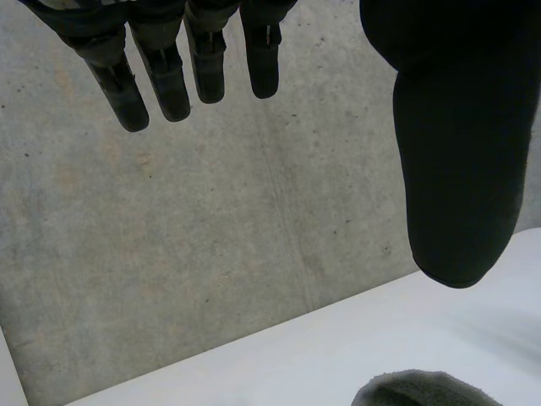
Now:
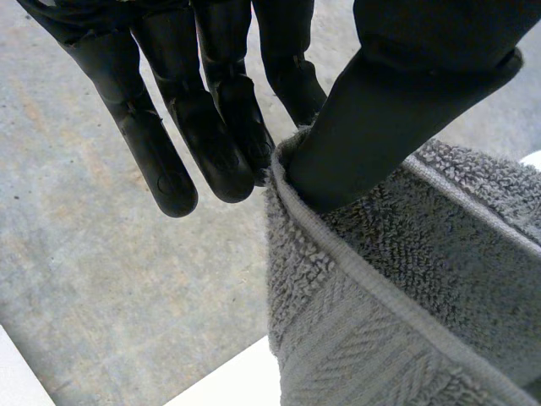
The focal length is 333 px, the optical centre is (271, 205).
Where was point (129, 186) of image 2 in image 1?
[134, 169]
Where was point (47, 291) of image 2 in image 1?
[33, 250]
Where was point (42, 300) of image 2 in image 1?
[26, 257]
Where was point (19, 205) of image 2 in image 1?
[27, 163]
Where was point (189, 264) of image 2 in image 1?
[173, 256]
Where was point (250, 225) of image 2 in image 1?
[240, 233]
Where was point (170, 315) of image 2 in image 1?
[142, 300]
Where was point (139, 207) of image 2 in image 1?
[138, 191]
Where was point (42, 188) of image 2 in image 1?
[53, 152]
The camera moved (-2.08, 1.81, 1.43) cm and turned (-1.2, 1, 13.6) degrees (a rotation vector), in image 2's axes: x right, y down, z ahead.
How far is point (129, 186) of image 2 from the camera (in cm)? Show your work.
In image 1: (134, 169)
Lens distortion: small
With the camera's turn undone = (134, 169) rotated by (1.2, -1, -13.6) degrees = (121, 196)
Disparity in y = 196 − 186 = 10 px
Pixels from centre = 196 − 205 = -9 px
Depth = (focal length × move down − pixels from centre × move ahead) ÷ disparity = (333 × 1.81 − (-9) × 1.43) ÷ 10 = (602.73 − (-12.87)) ÷ 10 = 615.6 ÷ 10 = 61.6 cm
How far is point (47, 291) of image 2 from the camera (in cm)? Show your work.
In image 1: (33, 250)
Lens distortion: small
With the camera's turn undone = (33, 250) rotated by (1.2, -1, -13.6) degrees = (42, 299)
Disparity in y = 299 − 291 = 8 px, too small to triangulate
Depth by eye ≈ 59.1 cm
